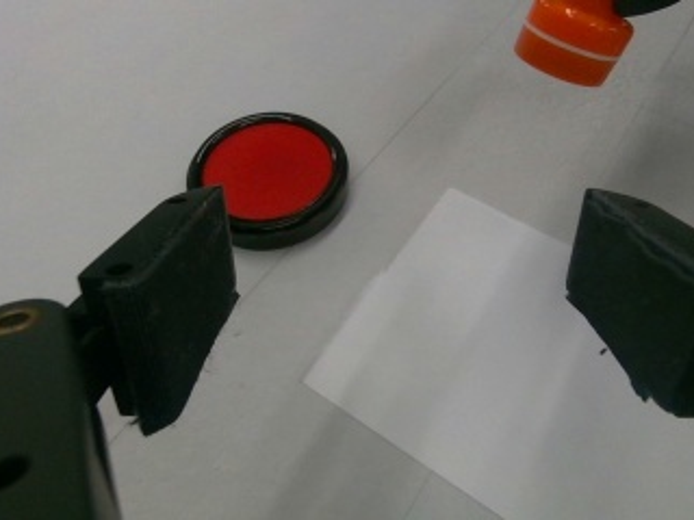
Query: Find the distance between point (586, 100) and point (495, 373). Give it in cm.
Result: 15.8 centimetres
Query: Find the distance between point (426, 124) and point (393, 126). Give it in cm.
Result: 1.6 centimetres
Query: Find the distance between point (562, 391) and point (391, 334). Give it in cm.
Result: 6.2 centimetres
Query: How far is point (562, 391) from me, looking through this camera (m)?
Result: 0.158 metres
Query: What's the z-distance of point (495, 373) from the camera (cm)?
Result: 16.2 centimetres
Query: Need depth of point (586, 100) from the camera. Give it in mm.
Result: 234 millimetres
